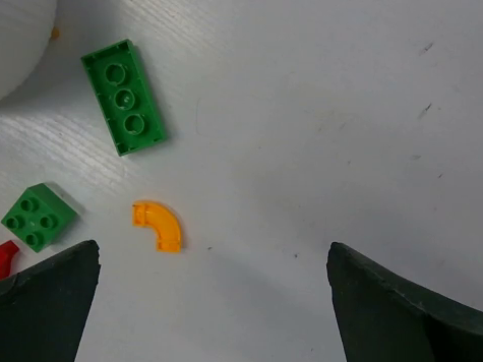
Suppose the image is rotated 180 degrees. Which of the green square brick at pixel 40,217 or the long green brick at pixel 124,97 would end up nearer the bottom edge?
The long green brick.

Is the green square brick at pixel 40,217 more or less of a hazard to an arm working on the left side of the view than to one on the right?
More.

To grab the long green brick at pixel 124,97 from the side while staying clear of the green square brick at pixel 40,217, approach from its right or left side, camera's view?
Right.

